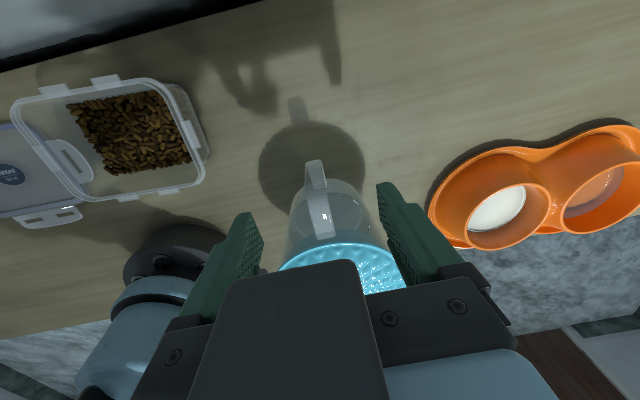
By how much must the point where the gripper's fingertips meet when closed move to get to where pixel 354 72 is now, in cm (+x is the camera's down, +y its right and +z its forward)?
(-14.3, 3.8, 8.7)

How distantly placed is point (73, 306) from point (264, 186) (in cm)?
42.1

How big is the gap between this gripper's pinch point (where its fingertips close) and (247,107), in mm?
167

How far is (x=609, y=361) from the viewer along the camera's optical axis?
76.83 inches

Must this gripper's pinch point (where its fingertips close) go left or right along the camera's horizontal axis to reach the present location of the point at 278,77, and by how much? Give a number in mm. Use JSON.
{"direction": "left", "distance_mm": 41}

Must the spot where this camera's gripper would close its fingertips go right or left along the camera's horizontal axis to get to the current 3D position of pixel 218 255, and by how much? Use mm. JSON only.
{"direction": "left", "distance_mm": 49}

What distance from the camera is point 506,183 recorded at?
274 mm

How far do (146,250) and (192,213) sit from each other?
0.068 metres

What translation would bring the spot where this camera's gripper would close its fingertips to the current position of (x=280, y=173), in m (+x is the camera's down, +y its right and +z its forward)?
(-0.044, -0.048, 0.143)

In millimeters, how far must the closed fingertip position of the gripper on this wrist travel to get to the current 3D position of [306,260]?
49

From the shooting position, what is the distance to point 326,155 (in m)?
0.291

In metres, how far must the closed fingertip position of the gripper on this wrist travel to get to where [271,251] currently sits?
0.235

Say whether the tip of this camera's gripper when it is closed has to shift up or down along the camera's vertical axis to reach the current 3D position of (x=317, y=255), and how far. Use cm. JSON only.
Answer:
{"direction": "down", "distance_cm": 3.3}

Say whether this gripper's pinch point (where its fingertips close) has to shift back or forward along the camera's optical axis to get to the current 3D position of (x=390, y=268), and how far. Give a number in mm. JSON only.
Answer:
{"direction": "forward", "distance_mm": 38}

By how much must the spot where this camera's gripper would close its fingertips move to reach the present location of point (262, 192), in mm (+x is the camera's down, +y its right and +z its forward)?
(-20, -74, 156)

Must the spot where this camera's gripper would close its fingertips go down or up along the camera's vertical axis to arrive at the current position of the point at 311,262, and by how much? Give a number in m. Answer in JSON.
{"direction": "down", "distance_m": 0.039}

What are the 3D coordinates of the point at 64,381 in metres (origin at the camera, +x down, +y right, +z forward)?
(1.694, -2.385, 2.202)

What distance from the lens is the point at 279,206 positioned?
0.327 m

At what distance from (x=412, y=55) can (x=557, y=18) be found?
0.142 m

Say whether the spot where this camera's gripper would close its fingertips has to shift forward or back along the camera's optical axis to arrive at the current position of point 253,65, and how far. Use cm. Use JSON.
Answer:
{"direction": "forward", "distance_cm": 7.9}
